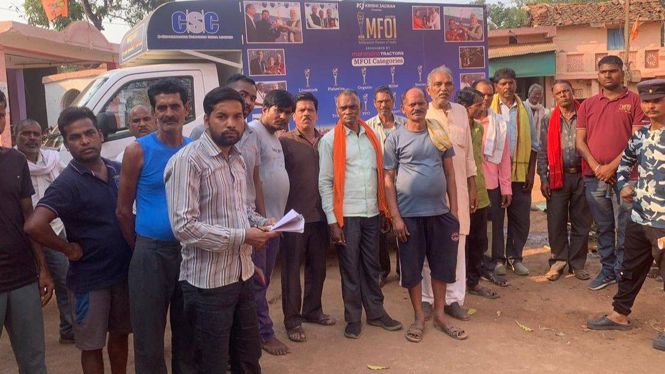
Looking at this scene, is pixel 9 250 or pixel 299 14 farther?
pixel 299 14

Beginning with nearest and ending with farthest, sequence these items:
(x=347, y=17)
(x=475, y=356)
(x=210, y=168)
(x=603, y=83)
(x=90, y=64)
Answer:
1. (x=210, y=168)
2. (x=475, y=356)
3. (x=603, y=83)
4. (x=347, y=17)
5. (x=90, y=64)

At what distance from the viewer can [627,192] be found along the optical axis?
429 cm

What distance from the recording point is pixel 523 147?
5673 millimetres

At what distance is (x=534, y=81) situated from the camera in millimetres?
22291

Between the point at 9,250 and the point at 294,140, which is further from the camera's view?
the point at 294,140

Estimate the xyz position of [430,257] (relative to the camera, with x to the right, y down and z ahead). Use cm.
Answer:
(77, 55, 429)

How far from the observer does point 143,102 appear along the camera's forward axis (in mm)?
5768

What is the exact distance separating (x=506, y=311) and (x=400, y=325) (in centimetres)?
103

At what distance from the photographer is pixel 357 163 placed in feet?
13.7

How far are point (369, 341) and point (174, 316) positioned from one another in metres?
1.68

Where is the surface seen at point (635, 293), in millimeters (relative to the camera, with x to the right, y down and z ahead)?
(2316, 818, 4181)

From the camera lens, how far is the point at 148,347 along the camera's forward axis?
287 centimetres

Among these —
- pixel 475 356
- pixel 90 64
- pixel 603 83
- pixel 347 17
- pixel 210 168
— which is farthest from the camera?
pixel 90 64

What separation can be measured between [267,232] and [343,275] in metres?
1.77

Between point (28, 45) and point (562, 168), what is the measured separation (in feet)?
35.7

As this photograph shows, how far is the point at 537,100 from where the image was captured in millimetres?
7268

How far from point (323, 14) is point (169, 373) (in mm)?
3930

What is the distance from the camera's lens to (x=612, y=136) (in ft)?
16.3

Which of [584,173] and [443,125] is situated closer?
[443,125]

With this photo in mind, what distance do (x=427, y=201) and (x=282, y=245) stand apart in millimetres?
1153

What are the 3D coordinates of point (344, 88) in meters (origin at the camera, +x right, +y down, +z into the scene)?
(0.14, -1.10, 6.07)

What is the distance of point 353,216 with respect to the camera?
417 cm
